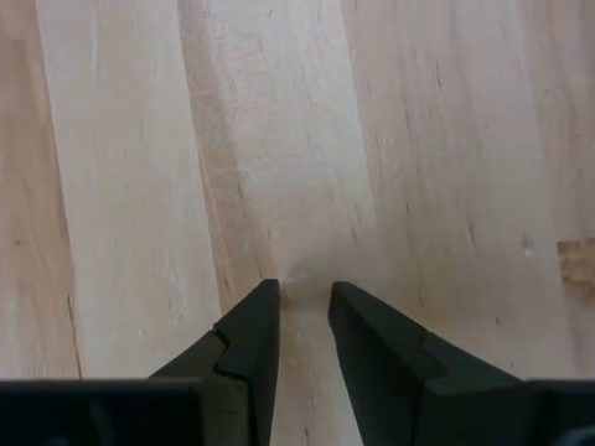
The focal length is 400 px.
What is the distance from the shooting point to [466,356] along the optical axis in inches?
2.63

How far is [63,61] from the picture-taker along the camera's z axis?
0.106 m

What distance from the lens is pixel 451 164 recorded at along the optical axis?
0.099 metres

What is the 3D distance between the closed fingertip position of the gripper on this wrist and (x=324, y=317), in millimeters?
9

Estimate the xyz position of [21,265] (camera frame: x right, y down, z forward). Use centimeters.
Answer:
(-7.8, 1.2, 10.8)

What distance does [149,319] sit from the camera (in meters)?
0.106

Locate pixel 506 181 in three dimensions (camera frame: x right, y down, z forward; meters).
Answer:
(0.049, -0.010, 0.098)

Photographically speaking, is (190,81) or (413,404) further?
(190,81)

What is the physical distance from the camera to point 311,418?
0.338 ft

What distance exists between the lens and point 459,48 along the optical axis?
0.322 feet

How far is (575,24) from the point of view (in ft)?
0.316

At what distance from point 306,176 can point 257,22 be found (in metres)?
0.041

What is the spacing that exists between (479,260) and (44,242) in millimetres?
115

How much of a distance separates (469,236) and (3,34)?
0.136 m

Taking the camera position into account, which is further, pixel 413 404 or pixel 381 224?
pixel 381 224

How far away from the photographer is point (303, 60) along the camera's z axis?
0.331 ft

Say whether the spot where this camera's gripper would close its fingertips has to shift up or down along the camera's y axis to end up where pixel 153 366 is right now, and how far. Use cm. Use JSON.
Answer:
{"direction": "down", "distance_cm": 1.9}

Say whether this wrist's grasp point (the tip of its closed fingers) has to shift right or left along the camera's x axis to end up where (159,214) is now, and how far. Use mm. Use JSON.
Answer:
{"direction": "left", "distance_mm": 40}

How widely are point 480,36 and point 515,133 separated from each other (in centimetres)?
2.4

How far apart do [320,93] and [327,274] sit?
45mm

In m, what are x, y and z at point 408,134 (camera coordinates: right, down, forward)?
(0.027, -0.022, 0.100)

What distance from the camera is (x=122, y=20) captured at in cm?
10.4

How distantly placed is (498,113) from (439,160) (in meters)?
0.017

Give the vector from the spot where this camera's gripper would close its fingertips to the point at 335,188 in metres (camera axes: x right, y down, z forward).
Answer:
(0.006, -0.029, -0.009)
